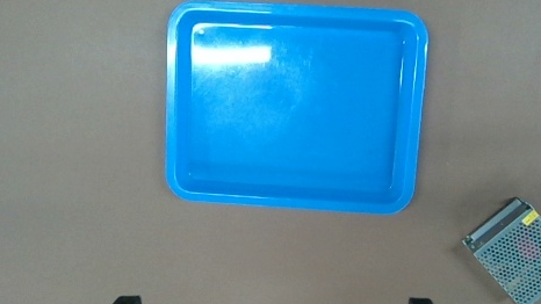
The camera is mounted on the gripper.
[INFO] the blue tray distance from lens: 0.614 metres
[INFO] the blue tray span across: 0.335 metres
